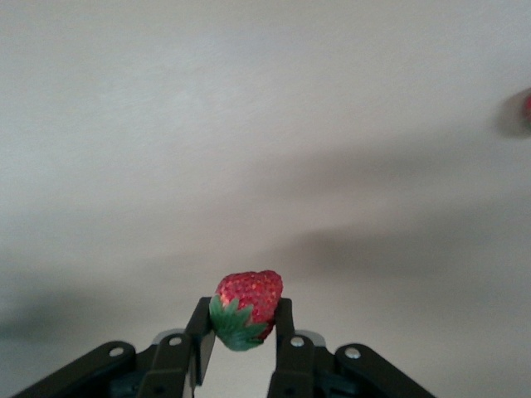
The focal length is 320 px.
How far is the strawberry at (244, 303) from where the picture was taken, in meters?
~0.134 m
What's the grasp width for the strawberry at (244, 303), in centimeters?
~2.8 cm
